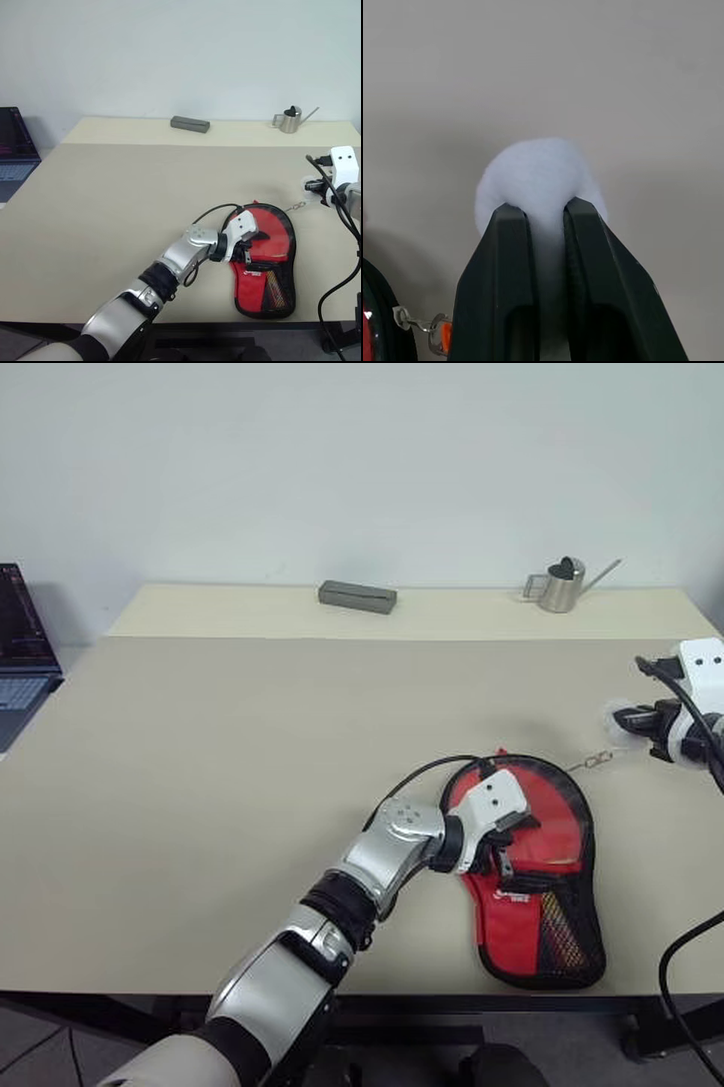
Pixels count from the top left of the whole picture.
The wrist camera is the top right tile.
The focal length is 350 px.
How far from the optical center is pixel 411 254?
0.209 meters

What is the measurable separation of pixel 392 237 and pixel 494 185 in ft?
0.494

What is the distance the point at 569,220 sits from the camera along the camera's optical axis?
78 mm

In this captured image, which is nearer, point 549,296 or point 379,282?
point 549,296

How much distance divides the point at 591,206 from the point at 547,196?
0.034ft

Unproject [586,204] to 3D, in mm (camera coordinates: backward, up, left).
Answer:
(-84, -6, -10)

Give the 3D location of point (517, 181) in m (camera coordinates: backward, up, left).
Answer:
(-0.085, 0.000, 0.006)

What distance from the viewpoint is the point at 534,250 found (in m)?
0.079

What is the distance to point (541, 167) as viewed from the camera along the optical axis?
0.285 ft

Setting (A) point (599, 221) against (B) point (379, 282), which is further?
(B) point (379, 282)

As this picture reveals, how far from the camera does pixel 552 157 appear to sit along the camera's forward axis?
0.090 metres

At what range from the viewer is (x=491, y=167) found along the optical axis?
0.094 metres

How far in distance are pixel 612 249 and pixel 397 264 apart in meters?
0.171

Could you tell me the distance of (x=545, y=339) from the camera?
0.252ft

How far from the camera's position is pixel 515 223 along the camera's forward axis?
74 mm

